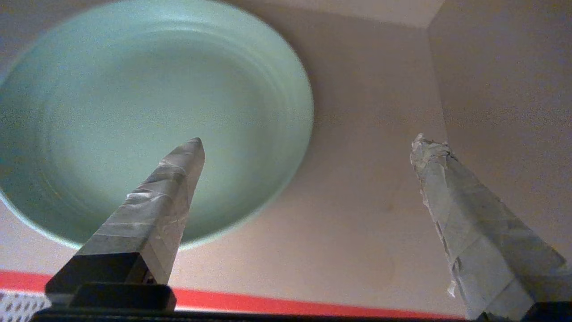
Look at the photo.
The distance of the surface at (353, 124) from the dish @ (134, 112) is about 16.5 centimetres.
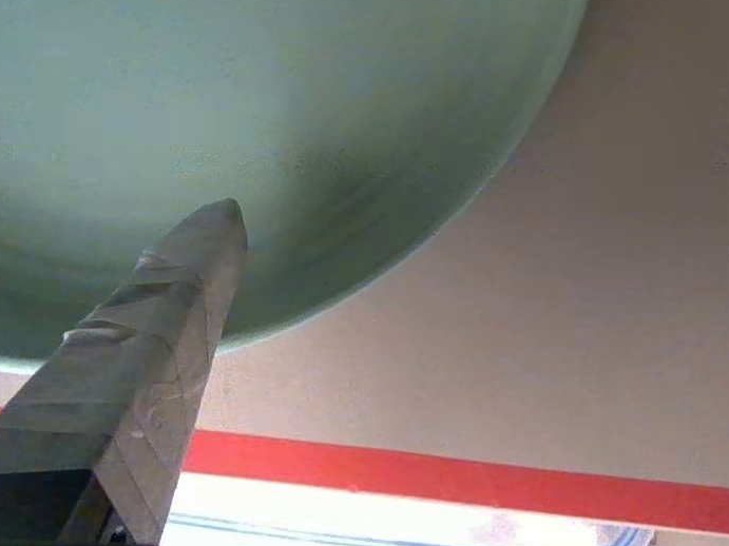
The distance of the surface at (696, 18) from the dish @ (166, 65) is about 12.3 centimetres.
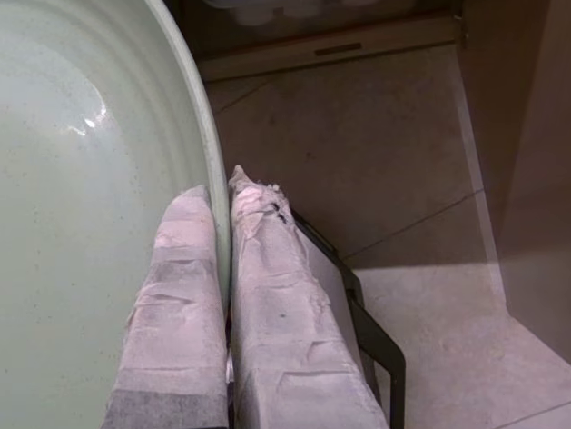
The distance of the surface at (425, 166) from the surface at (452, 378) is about 33.4 centimetres.
